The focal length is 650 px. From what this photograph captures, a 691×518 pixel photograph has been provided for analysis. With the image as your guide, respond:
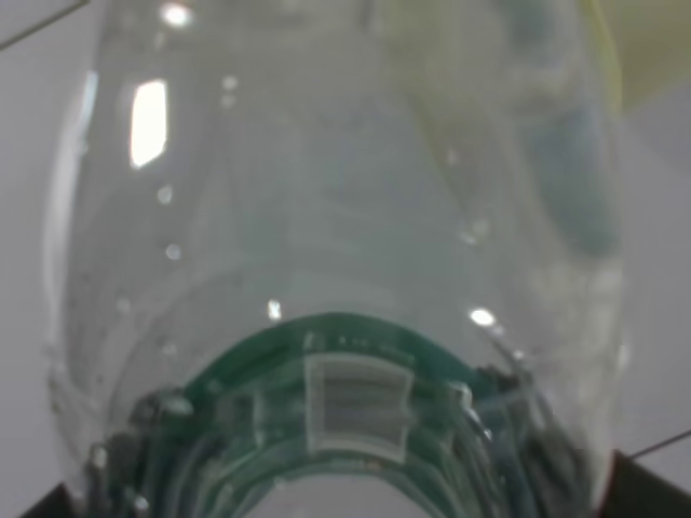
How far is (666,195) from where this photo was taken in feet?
1.77

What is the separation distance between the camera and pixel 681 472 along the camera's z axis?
22.80 inches

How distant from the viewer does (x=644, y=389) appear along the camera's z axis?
575 mm

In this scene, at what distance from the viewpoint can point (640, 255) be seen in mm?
558

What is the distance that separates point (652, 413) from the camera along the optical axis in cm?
58.1

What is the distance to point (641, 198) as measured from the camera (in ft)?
1.78

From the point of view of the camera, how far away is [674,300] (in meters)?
0.56
